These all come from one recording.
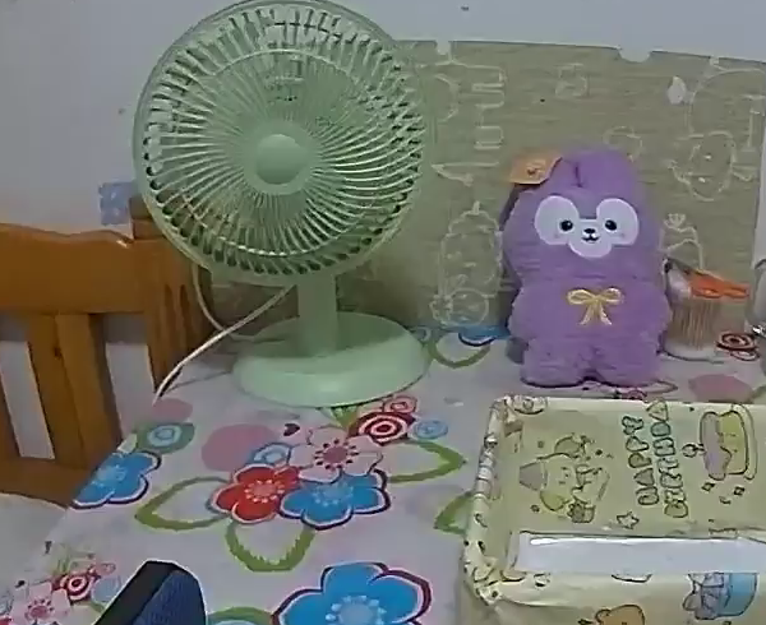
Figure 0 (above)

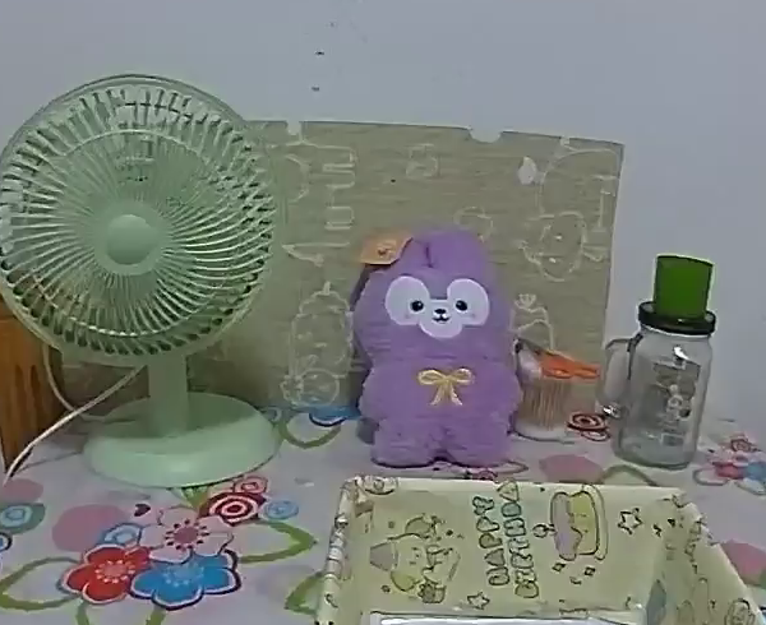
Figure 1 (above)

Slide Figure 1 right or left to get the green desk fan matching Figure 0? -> right
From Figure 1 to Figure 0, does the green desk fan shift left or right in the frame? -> right
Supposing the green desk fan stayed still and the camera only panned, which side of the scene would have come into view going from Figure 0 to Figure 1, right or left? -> right
